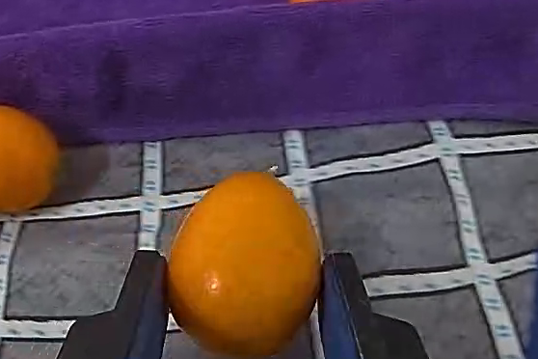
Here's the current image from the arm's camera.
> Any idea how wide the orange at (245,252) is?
Around 3.3 centimetres
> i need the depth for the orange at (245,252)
Around 10.6 centimetres
